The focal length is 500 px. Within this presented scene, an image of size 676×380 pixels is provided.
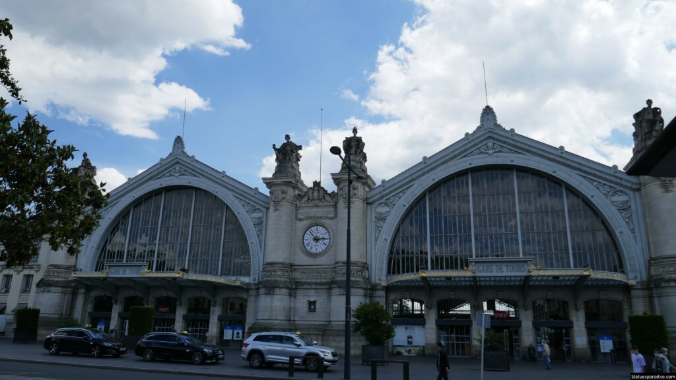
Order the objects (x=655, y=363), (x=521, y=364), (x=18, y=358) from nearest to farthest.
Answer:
(x=655, y=363)
(x=18, y=358)
(x=521, y=364)

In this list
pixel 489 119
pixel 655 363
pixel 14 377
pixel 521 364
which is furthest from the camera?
pixel 489 119

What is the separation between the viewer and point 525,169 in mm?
40250

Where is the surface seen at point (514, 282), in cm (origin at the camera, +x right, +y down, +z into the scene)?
(1299, 677, 3644)

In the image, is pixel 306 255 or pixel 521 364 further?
pixel 306 255

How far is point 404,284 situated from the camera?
3928cm

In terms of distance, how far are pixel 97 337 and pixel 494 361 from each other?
23437mm

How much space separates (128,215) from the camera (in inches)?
1977

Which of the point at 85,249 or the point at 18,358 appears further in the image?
the point at 85,249

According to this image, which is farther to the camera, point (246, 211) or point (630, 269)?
point (246, 211)

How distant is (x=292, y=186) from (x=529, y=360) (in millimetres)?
23310

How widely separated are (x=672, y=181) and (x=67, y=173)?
37812 millimetres

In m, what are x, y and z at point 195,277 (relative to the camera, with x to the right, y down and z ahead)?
(-11.72, 7.21, 40.81)

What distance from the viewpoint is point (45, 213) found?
1473 centimetres

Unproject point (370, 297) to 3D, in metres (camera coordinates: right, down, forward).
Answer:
(2.58, 8.69, 39.91)

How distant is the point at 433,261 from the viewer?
4031cm

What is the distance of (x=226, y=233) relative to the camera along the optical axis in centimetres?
4597

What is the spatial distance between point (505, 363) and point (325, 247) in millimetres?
18496

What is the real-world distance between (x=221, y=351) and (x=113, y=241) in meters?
26.8

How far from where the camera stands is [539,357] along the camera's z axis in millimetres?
36219

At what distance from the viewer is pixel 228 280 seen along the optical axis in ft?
135

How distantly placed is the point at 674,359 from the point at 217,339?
34.3 m

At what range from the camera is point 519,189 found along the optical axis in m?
40.2
